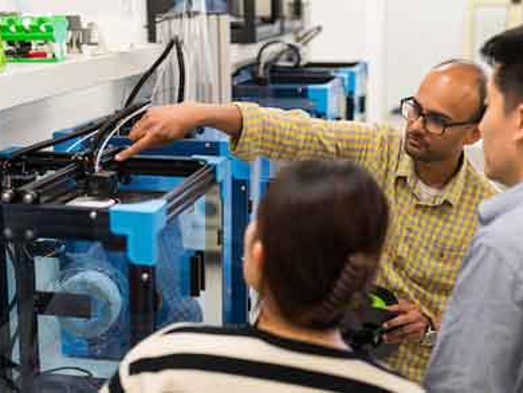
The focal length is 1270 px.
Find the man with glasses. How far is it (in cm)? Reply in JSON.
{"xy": [396, 168], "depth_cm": 285.2}
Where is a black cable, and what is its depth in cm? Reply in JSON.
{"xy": [157, 65], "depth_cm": 306.2}
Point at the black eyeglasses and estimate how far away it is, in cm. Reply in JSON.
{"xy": [433, 118], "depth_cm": 279.6}
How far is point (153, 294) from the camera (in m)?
2.324
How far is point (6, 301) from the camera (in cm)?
252.1
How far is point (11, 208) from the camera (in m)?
2.300
